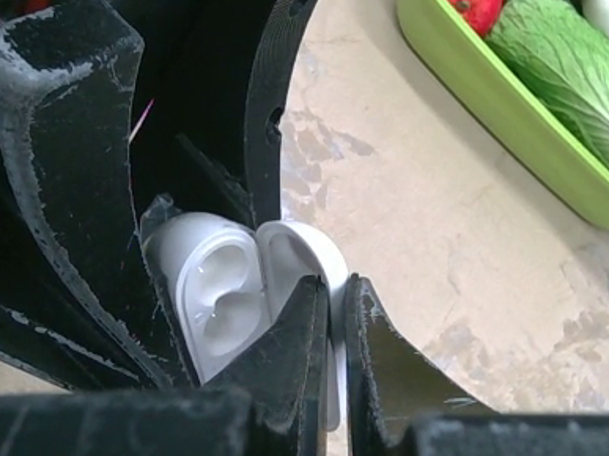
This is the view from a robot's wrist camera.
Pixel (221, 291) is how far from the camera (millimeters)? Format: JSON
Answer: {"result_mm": 147}
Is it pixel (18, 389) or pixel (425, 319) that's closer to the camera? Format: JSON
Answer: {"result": "pixel (18, 389)"}
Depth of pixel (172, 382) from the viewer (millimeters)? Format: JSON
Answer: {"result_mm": 141}
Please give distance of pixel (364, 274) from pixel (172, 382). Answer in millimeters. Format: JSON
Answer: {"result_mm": 324}
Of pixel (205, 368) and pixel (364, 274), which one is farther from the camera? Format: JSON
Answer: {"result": "pixel (364, 274)"}
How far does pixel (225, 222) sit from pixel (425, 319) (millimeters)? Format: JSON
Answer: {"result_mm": 345}
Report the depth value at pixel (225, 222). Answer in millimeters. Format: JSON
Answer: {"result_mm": 147}
